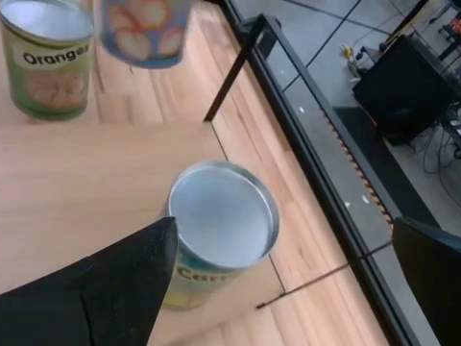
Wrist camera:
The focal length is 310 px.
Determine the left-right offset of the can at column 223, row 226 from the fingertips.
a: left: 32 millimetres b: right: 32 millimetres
a: left: 32 millimetres
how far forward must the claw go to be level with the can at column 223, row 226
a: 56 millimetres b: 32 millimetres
a: 56 millimetres
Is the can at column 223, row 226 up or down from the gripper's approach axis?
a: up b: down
b: down
